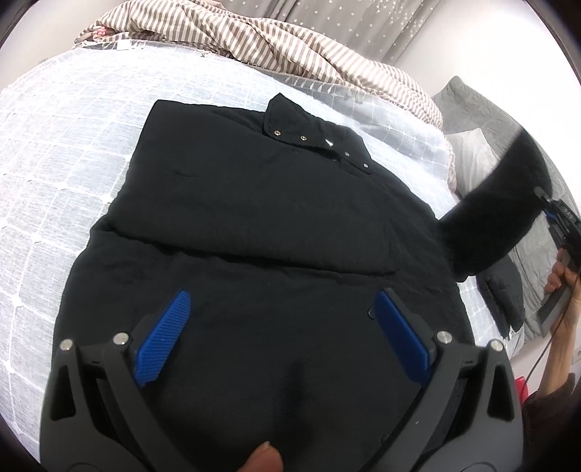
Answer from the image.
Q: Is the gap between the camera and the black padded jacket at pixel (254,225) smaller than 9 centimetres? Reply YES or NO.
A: NO
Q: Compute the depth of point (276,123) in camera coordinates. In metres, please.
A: ~0.354 metres
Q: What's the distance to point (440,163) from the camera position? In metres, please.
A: ~0.754 metres
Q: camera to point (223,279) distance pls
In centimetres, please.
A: ~16.9 centimetres
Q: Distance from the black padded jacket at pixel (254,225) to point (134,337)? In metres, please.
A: ~0.139 metres
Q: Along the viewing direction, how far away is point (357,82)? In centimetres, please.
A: ~59.7 centimetres
